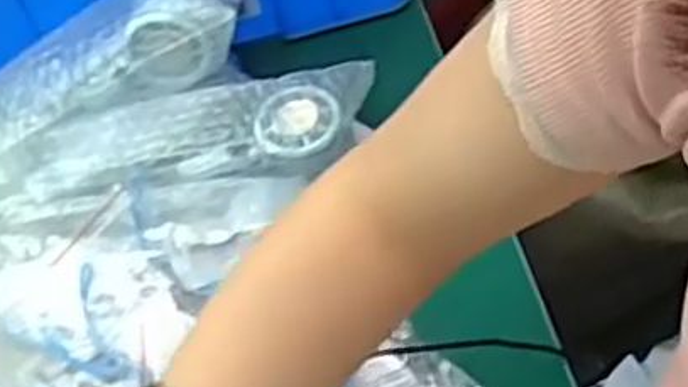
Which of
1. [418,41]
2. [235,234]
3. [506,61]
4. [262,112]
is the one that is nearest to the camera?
[506,61]

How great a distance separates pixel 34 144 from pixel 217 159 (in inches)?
4.94

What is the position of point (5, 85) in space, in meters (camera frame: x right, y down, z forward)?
(-0.220, -0.071, 0.682)

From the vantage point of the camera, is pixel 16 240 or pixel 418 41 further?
pixel 418 41

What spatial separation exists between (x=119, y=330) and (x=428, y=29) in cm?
34.6

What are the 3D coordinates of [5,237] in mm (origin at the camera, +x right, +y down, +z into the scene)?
(-201, 26, 627)

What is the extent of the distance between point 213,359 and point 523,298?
10.66 inches

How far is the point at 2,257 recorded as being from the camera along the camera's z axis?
2.059 feet

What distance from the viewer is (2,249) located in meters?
0.63

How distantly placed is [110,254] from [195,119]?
102 mm

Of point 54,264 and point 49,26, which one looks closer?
point 54,264

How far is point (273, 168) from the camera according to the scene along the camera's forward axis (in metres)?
0.65

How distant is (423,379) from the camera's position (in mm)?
610

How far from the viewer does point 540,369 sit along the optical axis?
24.07 inches

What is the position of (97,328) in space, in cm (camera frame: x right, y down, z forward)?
(-14.0, 7.7, 60.1)

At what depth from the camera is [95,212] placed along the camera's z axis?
621 millimetres

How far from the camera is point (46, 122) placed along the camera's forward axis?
66.5cm

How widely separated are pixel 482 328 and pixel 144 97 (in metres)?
0.26

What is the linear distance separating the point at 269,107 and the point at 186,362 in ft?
0.93

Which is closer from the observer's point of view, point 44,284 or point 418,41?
point 44,284

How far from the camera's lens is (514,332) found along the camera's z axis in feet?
2.06

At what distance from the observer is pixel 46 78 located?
0.67m

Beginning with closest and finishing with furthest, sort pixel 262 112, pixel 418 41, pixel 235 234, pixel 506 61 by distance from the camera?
pixel 506 61 < pixel 235 234 < pixel 262 112 < pixel 418 41
